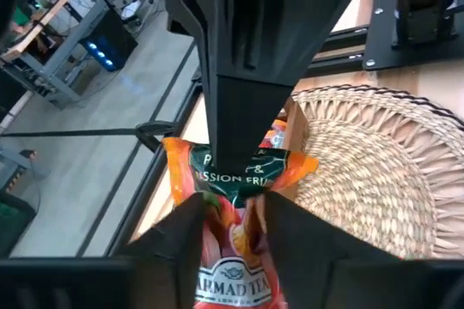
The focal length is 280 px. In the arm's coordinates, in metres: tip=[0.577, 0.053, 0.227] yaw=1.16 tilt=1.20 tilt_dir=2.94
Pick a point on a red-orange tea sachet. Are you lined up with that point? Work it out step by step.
Red-orange tea sachet: pixel (230, 258)
Where the gripper would land if lowered vertically: (236, 205)
Error right in the picture: about -0.004 m
Error up in the picture: about -0.021 m
Picture right, in the arm's axes = (cos(yaw), sin(yaw)) = (cos(1.16), sin(1.16)) = (0.399, 0.917)
Picture up, in the arm's axes = (-sin(yaw), cos(yaw)) = (-0.917, 0.399)
Move = error right * picture right + error up * picture up = -0.004 * (0.399, 0.917) + (-0.021) * (-0.917, 0.399) = (0.018, -0.012) m
Goal = tip + move = (0.577, 0.053) + (0.018, -0.012) = (0.595, 0.041) m
Distance to move = sqrt(0.018^2 + (-0.012)^2) = 0.022 m
Lined up (within 0.02 m)? 0.022 >= 0.02, so no
